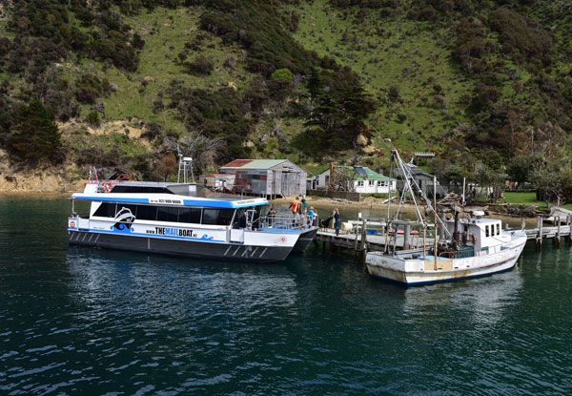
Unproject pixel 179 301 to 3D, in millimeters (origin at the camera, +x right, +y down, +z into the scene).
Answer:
(-5713, 5534, 22406)

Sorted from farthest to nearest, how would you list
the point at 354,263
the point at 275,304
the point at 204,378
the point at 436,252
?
1. the point at 354,263
2. the point at 436,252
3. the point at 275,304
4. the point at 204,378

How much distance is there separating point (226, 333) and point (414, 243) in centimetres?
2012

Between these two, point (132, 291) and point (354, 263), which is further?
point (354, 263)

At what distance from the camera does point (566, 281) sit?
28.7 m

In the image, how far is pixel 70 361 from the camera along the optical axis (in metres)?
15.5

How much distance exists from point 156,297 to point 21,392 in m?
9.66

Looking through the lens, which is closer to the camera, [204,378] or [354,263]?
[204,378]

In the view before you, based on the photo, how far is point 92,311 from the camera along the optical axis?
20.5 m

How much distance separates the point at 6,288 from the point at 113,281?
221 inches

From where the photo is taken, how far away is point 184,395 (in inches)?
533

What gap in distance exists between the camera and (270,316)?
2070cm

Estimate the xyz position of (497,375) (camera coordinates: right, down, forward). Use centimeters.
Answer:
(789, 662, 1557)

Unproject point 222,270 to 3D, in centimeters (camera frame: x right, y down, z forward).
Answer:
(-443, 507, 2916)

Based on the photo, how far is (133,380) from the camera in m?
14.3

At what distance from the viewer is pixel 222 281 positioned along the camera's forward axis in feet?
87.1

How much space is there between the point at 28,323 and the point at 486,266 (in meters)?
28.2

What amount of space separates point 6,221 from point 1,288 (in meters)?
27.4

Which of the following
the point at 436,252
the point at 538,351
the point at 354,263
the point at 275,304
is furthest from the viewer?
the point at 354,263

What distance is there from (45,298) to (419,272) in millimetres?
21625

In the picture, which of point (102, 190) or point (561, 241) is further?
point (561, 241)

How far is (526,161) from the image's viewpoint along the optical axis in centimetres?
7344

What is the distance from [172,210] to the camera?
32250mm
